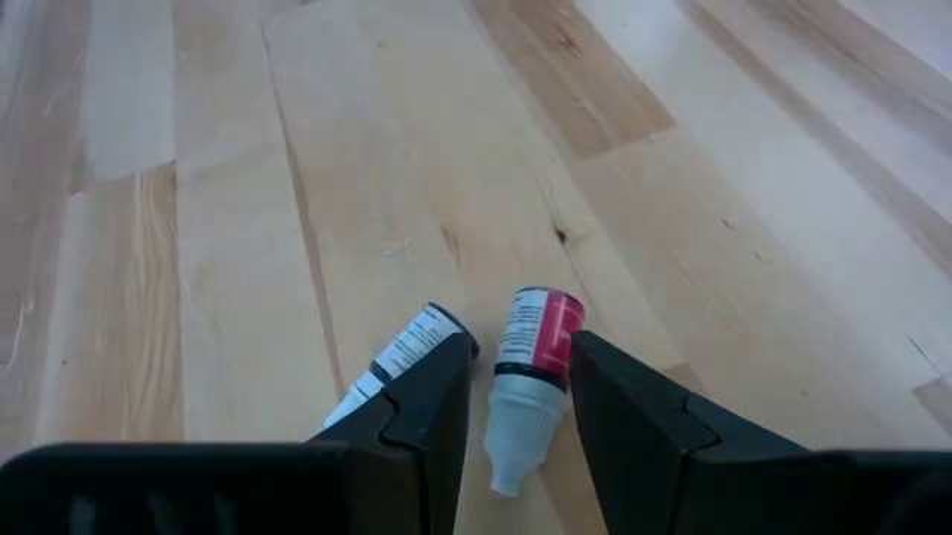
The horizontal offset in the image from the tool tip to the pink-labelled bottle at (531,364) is two millimetres to the right.
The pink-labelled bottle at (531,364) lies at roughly one hundred eleven millimetres from the camera.
